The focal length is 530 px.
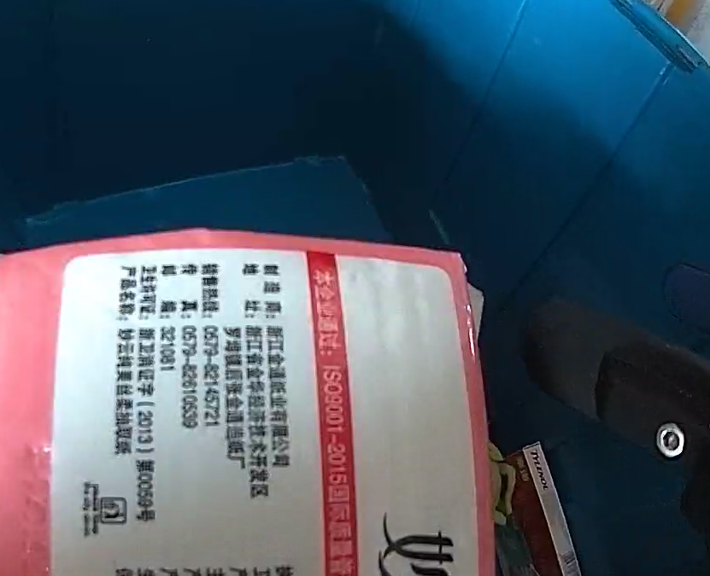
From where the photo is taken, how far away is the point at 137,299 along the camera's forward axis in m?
0.069

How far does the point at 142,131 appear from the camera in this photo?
41.3 centimetres

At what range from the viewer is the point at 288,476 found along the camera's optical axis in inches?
2.55

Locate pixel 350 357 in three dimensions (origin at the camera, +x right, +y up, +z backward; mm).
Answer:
(-1, -10, -74)

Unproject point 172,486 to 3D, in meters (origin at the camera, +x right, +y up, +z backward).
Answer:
(-0.023, -0.025, -0.060)

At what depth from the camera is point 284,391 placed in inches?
2.73

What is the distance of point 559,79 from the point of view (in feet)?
0.893

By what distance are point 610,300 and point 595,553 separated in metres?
0.152

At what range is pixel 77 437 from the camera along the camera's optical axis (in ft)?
0.194

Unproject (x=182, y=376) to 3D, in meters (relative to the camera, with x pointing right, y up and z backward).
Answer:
(-0.023, -0.012, -0.066)

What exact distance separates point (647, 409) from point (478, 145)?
0.298m

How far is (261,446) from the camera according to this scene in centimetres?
6.5

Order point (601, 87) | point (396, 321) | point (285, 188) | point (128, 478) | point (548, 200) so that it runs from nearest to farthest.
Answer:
point (128, 478)
point (396, 321)
point (601, 87)
point (548, 200)
point (285, 188)

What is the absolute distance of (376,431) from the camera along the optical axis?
2.80 inches

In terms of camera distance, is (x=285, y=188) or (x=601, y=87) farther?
(x=285, y=188)

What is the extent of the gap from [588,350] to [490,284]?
0.274 m

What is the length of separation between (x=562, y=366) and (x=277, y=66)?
394 millimetres

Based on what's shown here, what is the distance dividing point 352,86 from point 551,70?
9.08 inches

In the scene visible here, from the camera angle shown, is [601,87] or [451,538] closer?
[451,538]

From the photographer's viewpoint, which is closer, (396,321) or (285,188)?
(396,321)

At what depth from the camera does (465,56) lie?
33.7cm

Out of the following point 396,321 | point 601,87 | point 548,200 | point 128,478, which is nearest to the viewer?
point 128,478
